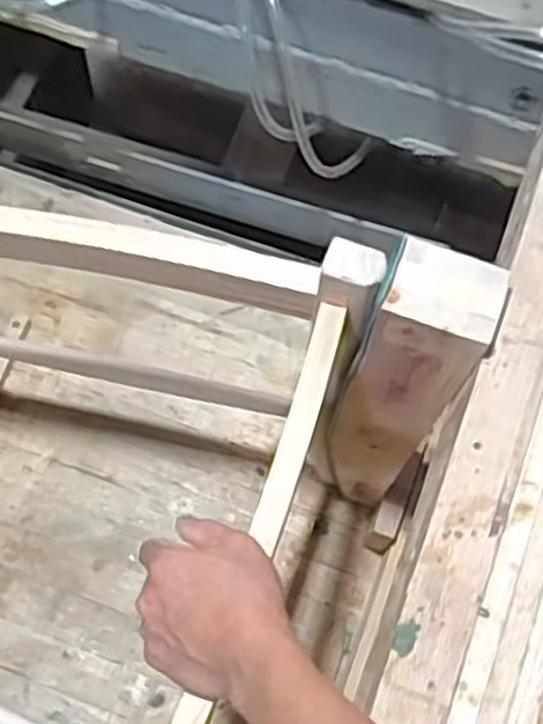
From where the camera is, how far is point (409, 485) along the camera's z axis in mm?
942

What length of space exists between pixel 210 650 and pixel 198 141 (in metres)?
1.289

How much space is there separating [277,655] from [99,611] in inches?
21.31

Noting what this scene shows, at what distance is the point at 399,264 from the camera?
0.608m

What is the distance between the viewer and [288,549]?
3.204 ft

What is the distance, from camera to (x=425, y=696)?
49.6 cm

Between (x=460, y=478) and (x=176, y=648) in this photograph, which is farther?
(x=460, y=478)

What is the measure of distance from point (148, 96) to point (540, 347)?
1.136 m

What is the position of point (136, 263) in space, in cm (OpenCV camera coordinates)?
(-10.8, -7.3, 66.7)

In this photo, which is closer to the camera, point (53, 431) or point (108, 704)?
point (108, 704)

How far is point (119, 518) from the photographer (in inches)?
38.75

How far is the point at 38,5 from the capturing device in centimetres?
93.6

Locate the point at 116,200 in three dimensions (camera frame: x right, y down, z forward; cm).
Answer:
(-21.9, -21.4, 119.1)

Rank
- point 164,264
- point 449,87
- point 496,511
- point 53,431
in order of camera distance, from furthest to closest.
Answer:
1. point 53,431
2. point 449,87
3. point 164,264
4. point 496,511

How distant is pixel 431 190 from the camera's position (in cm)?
141.6

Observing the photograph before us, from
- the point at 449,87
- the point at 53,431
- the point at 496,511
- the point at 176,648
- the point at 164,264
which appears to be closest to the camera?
the point at 176,648

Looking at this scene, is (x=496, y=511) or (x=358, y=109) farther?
(x=358, y=109)

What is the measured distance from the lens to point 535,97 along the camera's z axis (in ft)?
2.693

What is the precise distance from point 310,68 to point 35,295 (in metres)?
0.458

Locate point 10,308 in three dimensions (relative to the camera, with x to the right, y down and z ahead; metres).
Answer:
(-0.348, -0.065, 1.101)

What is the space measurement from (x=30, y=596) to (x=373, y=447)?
1.499ft

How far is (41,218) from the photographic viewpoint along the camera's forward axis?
666 mm

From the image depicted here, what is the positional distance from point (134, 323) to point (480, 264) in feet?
1.943
